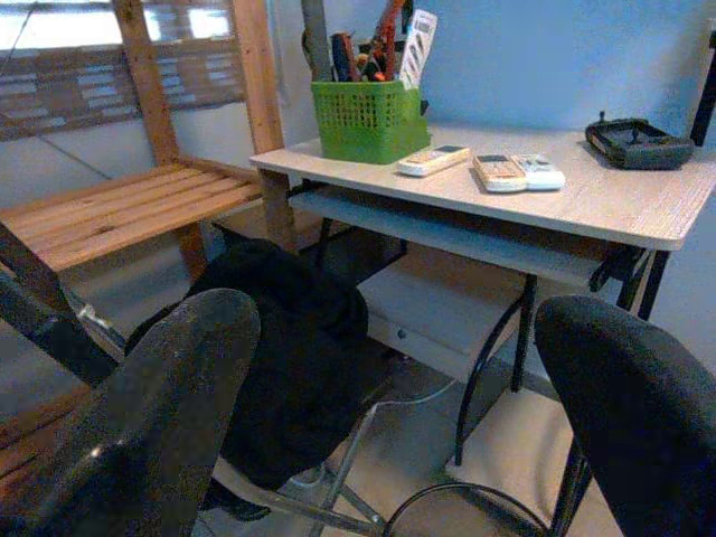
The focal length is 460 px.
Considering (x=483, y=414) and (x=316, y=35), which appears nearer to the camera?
(x=316, y=35)

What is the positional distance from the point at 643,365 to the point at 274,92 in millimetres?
812

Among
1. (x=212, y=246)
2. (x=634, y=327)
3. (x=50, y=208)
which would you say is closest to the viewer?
(x=634, y=327)

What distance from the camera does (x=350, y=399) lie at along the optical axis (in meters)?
0.590

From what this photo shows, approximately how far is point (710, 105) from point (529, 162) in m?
0.312

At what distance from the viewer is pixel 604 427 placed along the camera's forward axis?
7.8 centimetres

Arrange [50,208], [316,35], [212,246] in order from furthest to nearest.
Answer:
[212,246], [50,208], [316,35]

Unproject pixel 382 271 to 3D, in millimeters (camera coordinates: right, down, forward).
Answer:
(54, 7, 1083)

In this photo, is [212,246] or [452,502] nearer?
[452,502]

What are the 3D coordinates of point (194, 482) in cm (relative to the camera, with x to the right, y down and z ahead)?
(-2.7, 3.5, 7.3)

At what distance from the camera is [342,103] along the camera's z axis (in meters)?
0.679

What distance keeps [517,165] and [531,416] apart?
0.641 m

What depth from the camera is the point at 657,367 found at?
6.8 cm

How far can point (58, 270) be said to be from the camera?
640 millimetres

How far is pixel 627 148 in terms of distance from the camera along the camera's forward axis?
0.578 metres

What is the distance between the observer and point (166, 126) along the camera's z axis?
1.062 metres

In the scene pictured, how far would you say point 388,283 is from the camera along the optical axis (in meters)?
1.032

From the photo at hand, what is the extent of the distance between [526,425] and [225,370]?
1.019 metres

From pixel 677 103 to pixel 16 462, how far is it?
4.380 feet

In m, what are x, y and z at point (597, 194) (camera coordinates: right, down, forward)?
(0.277, -0.086, 0.519)

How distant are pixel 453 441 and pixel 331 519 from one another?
476 mm

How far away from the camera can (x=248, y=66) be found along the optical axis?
0.739m
